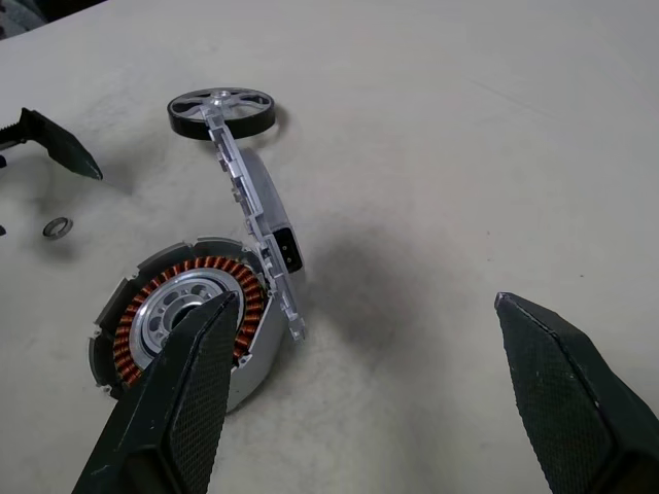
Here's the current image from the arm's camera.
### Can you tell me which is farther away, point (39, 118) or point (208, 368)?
point (39, 118)

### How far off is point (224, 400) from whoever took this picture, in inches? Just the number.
3.6

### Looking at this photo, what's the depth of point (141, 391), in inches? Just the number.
2.7

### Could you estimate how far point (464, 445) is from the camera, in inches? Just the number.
5.6

